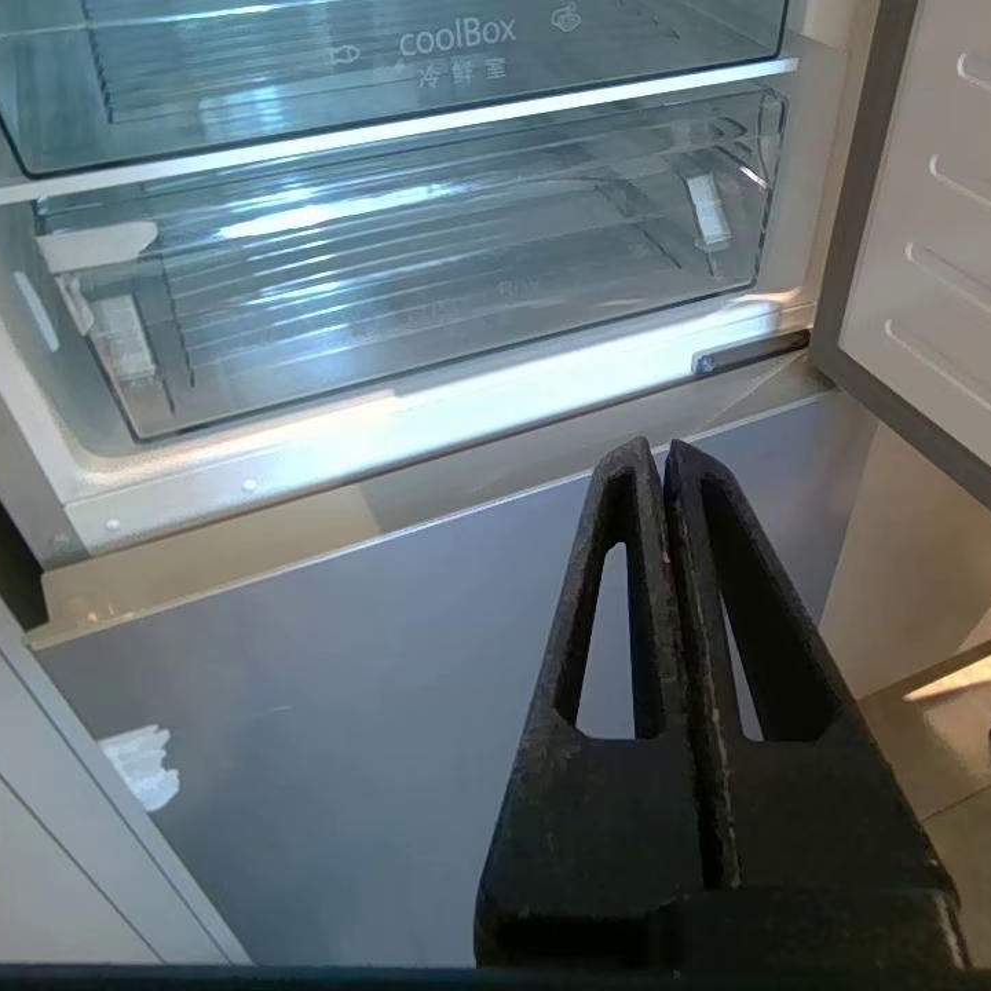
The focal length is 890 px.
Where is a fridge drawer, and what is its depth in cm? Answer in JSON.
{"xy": [273, 284], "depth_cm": 50.3}
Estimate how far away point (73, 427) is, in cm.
50.1
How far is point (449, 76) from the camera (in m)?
0.478
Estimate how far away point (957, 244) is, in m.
0.480
